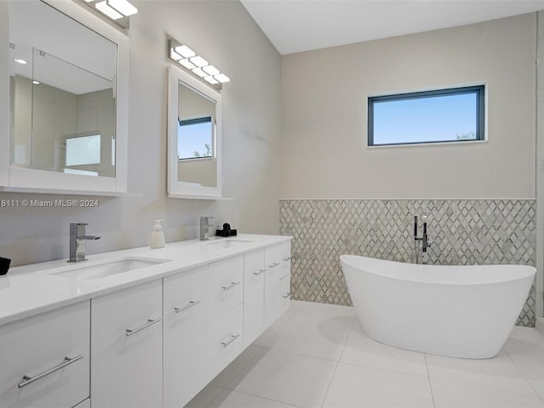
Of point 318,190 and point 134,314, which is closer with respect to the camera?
point 134,314

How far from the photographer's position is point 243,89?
10.1ft

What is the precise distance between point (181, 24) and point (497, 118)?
10.4 ft

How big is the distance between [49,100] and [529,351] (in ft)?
12.2

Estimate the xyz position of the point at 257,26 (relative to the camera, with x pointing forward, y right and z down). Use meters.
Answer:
(3.36, -0.16, -1.94)

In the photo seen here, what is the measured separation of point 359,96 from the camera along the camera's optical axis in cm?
366

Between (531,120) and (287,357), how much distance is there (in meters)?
3.32

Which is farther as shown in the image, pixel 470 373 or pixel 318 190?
pixel 318 190

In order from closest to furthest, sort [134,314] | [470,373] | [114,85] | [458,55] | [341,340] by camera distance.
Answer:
[134,314] < [114,85] < [470,373] < [341,340] < [458,55]

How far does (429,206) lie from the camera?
3.35 m

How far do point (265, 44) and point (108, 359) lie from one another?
139 inches

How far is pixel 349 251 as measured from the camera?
3.65 meters

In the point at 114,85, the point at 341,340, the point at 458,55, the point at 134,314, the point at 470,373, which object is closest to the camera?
the point at 134,314

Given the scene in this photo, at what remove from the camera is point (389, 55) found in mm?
3538

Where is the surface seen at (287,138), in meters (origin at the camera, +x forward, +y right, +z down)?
(4.01, 0.21, -0.86)

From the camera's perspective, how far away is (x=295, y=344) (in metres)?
2.63

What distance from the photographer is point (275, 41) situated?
3.71 metres

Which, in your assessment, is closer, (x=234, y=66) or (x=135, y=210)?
(x=135, y=210)

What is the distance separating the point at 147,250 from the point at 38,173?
2.10 ft

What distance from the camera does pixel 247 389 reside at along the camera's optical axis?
198 centimetres

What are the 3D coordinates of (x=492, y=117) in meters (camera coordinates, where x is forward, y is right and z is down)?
(3.16, 2.33, -0.92)

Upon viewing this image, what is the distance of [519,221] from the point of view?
3063mm

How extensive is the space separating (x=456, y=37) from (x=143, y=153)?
11.4 feet
